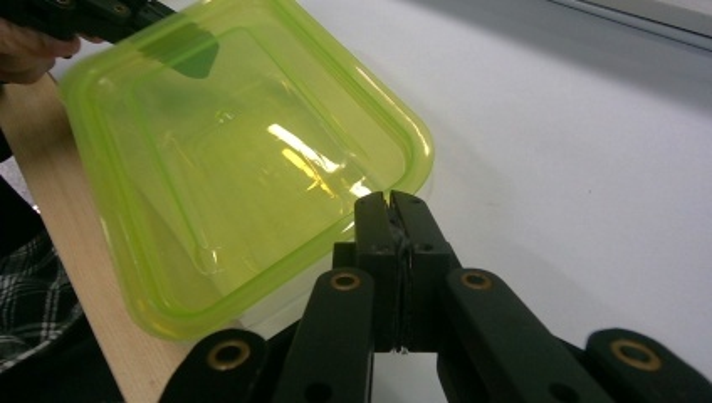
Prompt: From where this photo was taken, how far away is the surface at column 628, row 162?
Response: The depth is 15.5 cm.

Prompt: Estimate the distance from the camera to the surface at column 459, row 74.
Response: Looks like 19.9 cm.

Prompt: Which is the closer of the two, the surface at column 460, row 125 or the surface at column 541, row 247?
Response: The surface at column 541, row 247, by the look of it.

